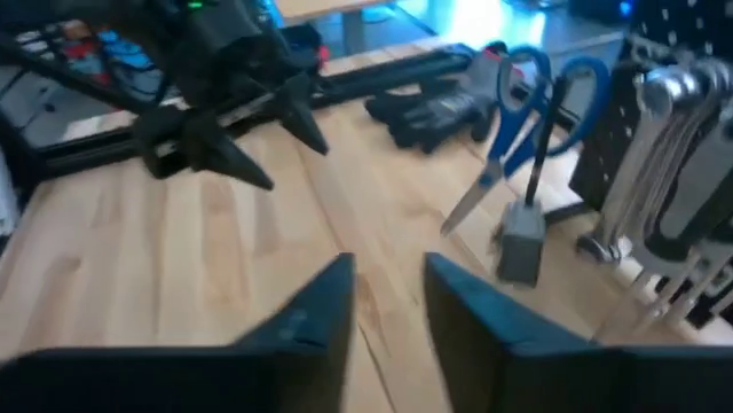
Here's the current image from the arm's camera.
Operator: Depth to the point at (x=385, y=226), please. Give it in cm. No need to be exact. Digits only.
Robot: 41
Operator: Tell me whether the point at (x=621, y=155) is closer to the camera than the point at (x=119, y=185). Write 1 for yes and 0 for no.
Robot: 1
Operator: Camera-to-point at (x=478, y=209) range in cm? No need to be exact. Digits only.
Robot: 42
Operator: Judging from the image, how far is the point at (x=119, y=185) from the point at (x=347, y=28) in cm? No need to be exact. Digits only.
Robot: 154
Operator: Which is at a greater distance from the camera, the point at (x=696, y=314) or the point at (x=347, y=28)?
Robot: point at (x=347, y=28)
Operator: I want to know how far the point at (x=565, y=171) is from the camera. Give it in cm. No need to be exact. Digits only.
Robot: 45
